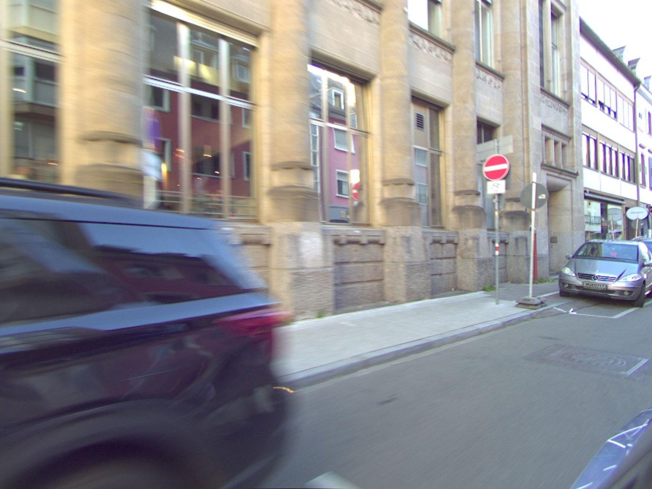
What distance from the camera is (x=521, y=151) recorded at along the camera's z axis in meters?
14.6

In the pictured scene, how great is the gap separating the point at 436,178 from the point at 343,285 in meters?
5.47

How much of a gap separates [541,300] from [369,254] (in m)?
3.93

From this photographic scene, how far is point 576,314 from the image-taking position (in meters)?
9.21

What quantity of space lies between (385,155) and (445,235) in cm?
308

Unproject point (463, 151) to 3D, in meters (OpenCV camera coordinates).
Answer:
(4.09, -2.67, 12.34)

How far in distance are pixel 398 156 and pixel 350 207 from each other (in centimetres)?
171

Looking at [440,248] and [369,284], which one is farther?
[440,248]

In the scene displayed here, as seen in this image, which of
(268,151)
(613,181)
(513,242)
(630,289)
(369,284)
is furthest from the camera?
(613,181)

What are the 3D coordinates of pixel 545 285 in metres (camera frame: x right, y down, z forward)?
(6.92, 1.25, 13.34)

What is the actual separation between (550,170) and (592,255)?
554 centimetres

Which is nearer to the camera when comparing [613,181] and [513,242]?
[513,242]

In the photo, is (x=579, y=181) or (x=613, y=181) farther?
(x=613, y=181)

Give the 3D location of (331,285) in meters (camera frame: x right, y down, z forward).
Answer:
(0.11, 0.77, 7.90)

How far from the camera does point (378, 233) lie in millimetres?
9712

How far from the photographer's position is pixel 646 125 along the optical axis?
1119 inches

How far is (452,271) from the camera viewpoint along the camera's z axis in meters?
12.1

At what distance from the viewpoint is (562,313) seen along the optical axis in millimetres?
9167

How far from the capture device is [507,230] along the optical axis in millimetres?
14565

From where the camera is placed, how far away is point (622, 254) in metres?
11.1

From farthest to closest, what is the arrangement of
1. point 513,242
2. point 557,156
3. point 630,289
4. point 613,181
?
point 613,181 → point 557,156 → point 513,242 → point 630,289

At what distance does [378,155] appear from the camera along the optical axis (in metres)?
10.1

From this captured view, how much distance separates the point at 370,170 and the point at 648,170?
2788cm
